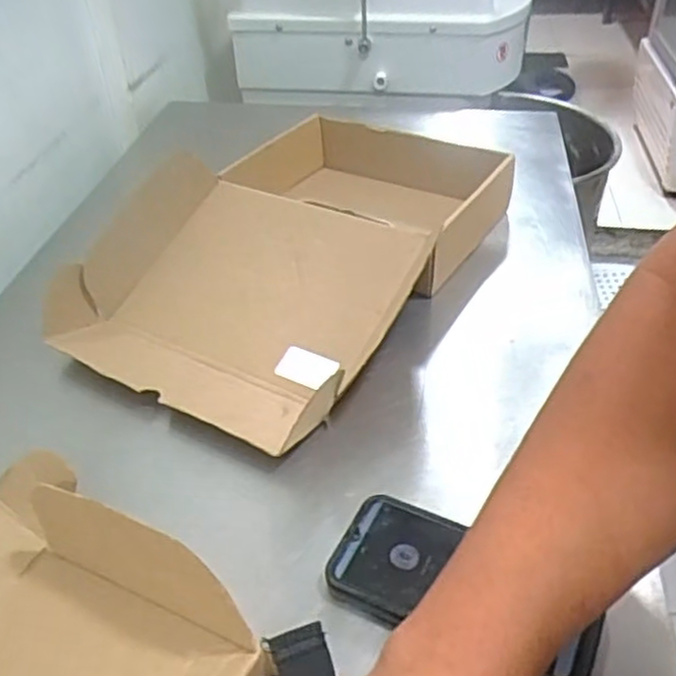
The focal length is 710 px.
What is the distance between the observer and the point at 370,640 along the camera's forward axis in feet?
1.448

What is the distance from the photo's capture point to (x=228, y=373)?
0.617 m

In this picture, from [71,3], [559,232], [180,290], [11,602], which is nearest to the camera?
[11,602]

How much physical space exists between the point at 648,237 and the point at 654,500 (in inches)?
76.35

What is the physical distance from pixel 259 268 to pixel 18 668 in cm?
39.2

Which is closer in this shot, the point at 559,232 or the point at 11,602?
the point at 11,602

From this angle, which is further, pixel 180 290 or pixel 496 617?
pixel 180 290

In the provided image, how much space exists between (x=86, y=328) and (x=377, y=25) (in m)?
0.764

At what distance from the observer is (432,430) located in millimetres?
563

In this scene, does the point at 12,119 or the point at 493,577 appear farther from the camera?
the point at 12,119

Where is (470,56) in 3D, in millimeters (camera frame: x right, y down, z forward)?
(220, -469, 1180)

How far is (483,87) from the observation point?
1239 mm

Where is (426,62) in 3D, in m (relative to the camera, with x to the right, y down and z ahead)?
(0.149, -0.461, 1.185)

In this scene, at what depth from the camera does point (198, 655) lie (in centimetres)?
37.6

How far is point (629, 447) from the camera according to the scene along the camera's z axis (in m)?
0.302

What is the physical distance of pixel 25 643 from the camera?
1.408 ft

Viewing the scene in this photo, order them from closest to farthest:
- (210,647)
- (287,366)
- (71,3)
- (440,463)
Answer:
(210,647) < (440,463) < (287,366) < (71,3)

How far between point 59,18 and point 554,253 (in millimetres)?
673

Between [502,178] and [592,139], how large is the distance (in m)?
0.886

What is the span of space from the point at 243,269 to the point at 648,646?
0.458 metres

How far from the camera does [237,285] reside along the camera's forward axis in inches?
26.79

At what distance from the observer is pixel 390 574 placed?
455mm

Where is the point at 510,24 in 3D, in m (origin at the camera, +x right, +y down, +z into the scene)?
(0.287, -0.522, 1.178)
